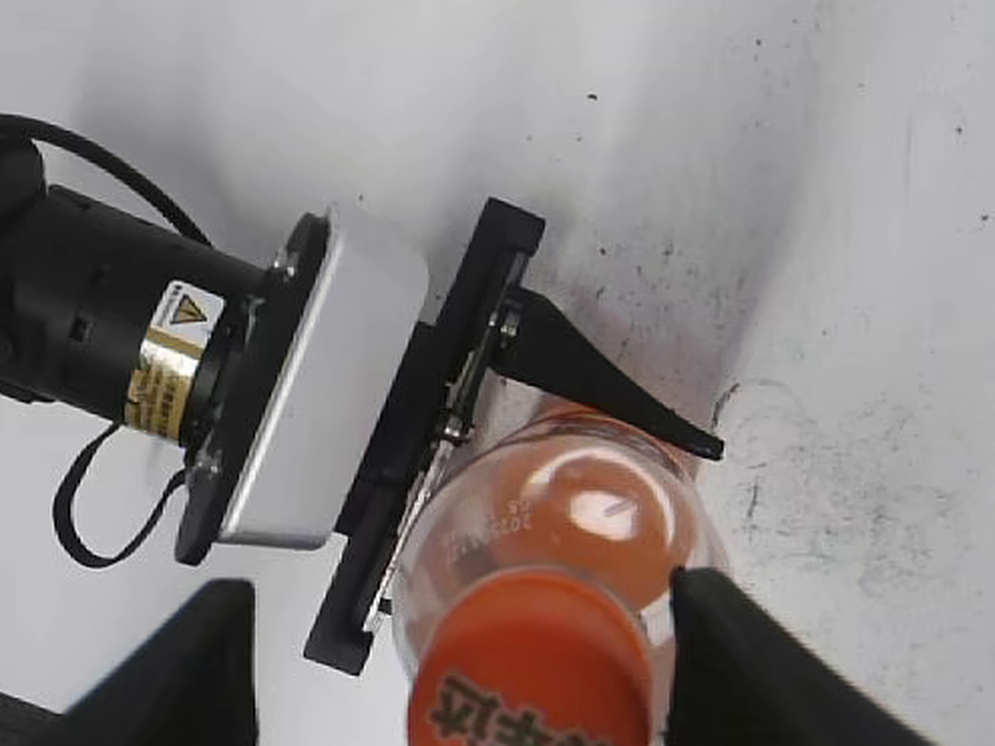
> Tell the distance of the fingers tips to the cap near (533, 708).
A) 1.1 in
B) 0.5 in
B
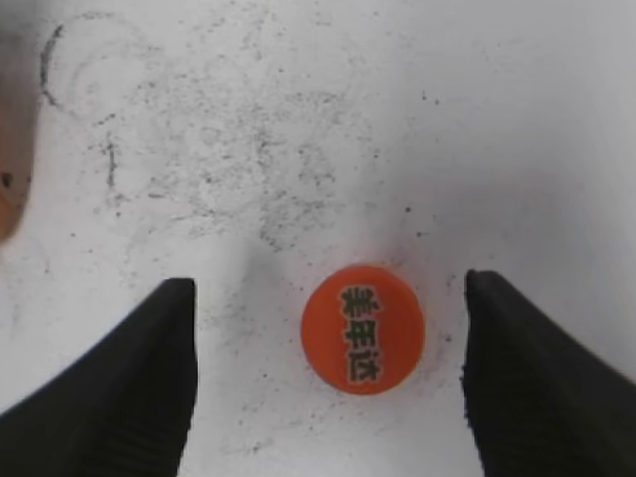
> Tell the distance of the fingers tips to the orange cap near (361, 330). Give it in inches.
1.0 in
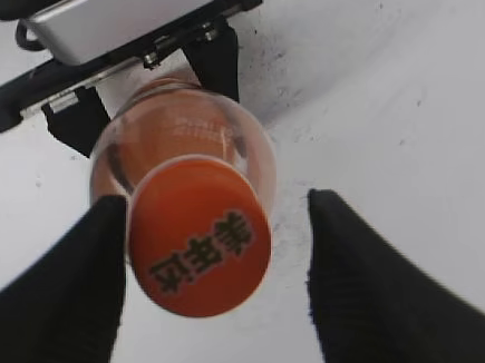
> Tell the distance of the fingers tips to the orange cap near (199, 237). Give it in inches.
0.5 in
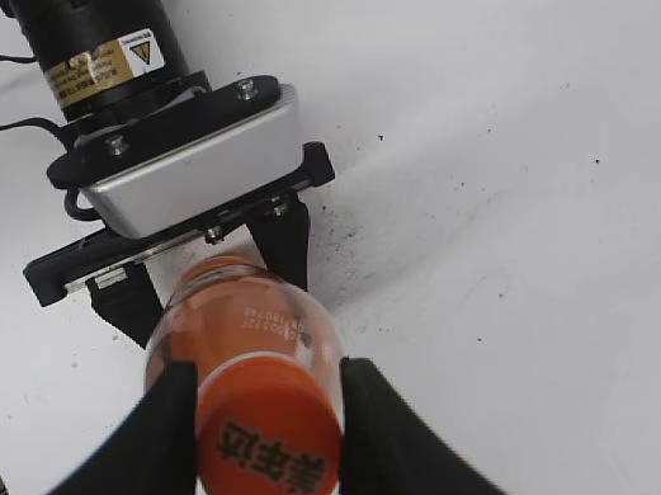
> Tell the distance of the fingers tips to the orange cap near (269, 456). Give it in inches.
0.5 in
